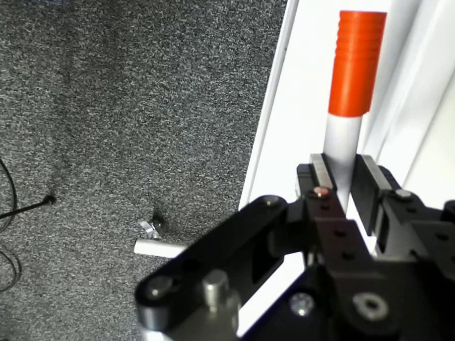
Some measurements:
A grasp on the orange-red cap requires a jaw opening of about 1.8cm.
Measured along its longest side, the orange-red cap is about 4.5cm.
The distance between the lens and the orange-red cap is 14.1cm.
